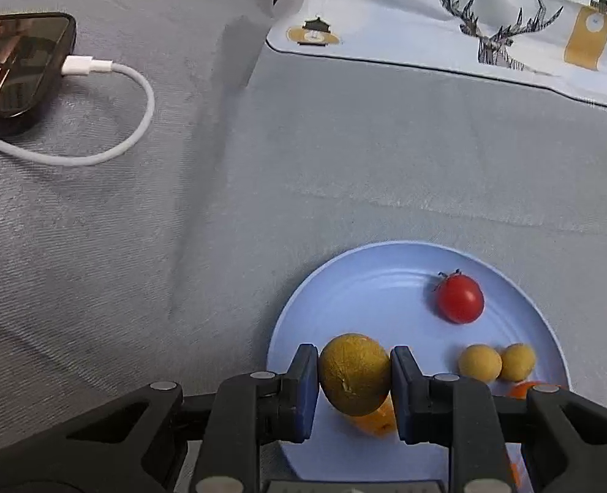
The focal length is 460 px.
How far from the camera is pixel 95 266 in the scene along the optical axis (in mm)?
192

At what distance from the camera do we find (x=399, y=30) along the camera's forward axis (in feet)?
1.701

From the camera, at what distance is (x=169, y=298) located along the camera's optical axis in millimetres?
244

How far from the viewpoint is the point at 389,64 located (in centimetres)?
47.3

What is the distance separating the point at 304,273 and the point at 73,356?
0.562ft

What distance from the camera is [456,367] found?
27.5cm

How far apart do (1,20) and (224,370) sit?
22.6 cm

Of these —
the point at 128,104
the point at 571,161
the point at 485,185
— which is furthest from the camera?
the point at 571,161

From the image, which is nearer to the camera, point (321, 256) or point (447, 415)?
point (447, 415)

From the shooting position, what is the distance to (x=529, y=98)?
1.545ft

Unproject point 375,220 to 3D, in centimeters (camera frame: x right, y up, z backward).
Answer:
(5.5, 2.0, -34.6)

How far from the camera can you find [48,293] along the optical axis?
164 millimetres

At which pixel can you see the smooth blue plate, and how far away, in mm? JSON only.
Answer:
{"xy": [370, 289], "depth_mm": 297}

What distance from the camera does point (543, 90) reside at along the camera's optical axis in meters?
0.481

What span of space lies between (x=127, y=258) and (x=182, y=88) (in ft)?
0.371

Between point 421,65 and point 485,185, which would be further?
point 421,65

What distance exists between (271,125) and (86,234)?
0.236 metres

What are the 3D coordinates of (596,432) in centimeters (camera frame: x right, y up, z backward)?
(5.7, -3.8, -7.2)
